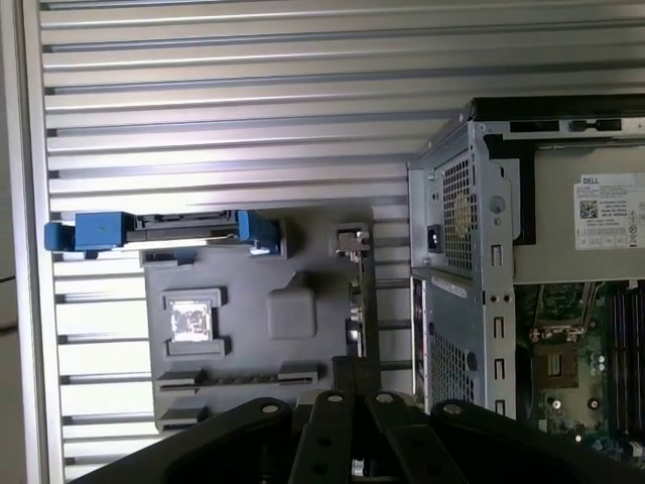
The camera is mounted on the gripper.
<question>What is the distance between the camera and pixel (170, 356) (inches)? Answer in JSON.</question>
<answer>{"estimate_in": 14.3}</answer>
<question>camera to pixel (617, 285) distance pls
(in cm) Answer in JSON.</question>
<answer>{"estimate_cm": 35.9}</answer>
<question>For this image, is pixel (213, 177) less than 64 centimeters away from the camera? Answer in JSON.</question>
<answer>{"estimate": true}</answer>
